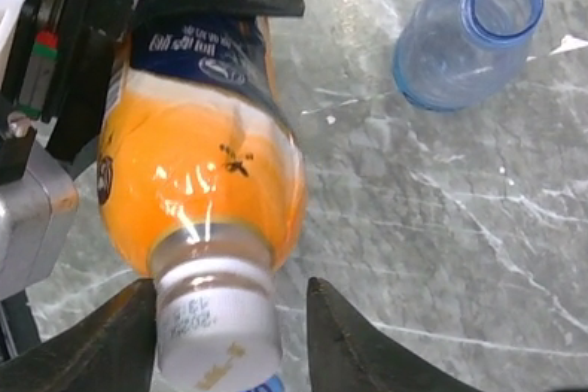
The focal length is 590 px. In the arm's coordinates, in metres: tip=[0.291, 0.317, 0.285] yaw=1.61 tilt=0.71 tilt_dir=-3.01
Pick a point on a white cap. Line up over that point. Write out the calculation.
White cap: at (218, 334)
Where the gripper would land: (229, 292)
Gap right in the image: about 0.000 m
Gap up in the image: about -0.004 m
Image right, in the arm's axes = (cos(yaw), sin(yaw)) = (cos(1.61), sin(1.61)) = (-0.039, 0.999)
Image up, in the arm's axes = (-sin(yaw), cos(yaw)) = (-0.999, -0.039)
Move = gap right * image right + gap up * image up = 0.000 * (-0.039, 0.999) + (-0.004) * (-0.999, -0.039) = (0.004, 0.000) m
New position = tip + move = (0.291, 0.317) + (0.004, 0.000) = (0.295, 0.317) m
Distance to move = sqrt(0.004^2 + 0.000^2) = 0.004 m
Lined up before the move (within 0.02 m)? 0.004 < 0.02, so yes
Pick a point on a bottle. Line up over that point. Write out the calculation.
Bottle: at (463, 45)
Where the gripper would land: (229, 292)
Gap right in the image: about 0.087 m
Gap up in the image: about 0.075 m
Image right, in the arm's axes = (cos(yaw), sin(yaw)) = (cos(1.61), sin(1.61)) = (-0.039, 0.999)
Image up, in the arm's axes = (-sin(yaw), cos(yaw)) = (-0.999, -0.039)
Move = gap right * image right + gap up * image up = 0.087 * (-0.039, 0.999) + 0.075 * (-0.999, -0.039) = (-0.078, 0.084) m
New position = tip + move = (0.291, 0.317) + (-0.078, 0.084) = (0.213, 0.401) m
Distance to move = sqrt((-0.078)^2 + 0.084^2) = 0.115 m
Lined up before the move (within 0.02 m)? 0.115 >= 0.02, so no
